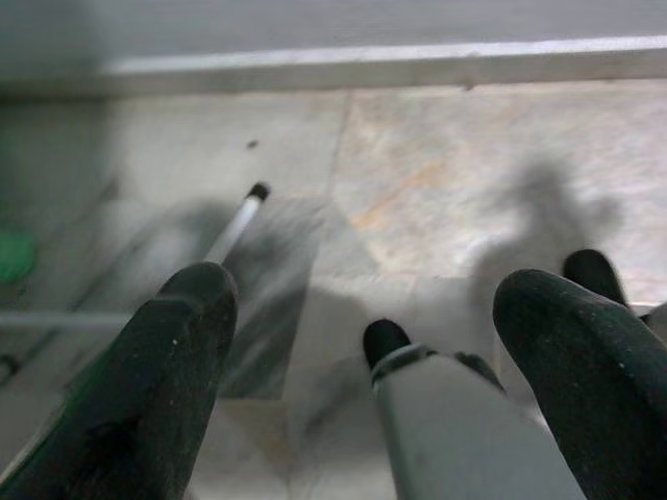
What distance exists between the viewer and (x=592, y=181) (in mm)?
616

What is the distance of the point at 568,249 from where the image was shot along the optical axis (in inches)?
24.22

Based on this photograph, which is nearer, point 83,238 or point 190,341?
point 190,341

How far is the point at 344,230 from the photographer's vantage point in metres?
0.654

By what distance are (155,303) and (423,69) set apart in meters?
0.610

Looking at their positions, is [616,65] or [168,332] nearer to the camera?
[168,332]

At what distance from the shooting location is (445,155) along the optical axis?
2.108 ft

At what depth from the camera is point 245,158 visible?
0.679m

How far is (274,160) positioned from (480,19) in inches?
13.69

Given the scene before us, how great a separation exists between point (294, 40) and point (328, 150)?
167 mm

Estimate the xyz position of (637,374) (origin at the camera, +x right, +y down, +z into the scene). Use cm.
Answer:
(4.3, 1.8, 6.1)

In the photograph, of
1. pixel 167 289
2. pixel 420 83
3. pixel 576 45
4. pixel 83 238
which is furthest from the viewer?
pixel 83 238

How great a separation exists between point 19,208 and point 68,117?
0.688 ft

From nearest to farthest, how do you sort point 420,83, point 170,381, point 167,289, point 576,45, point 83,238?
point 170,381
point 167,289
point 576,45
point 420,83
point 83,238

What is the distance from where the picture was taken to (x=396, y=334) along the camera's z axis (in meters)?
0.607

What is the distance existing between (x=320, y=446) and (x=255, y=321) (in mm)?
212

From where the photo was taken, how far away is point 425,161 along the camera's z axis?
0.645 metres

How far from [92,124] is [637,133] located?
95.0cm

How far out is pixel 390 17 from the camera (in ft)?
1.655

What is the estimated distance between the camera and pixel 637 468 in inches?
2.36

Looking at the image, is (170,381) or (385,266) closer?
(170,381)

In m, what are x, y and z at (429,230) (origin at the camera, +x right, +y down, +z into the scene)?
(0.136, -0.030, 0.639)

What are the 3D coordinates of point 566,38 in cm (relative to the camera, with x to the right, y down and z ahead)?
(28.8, -27.1, 53.5)
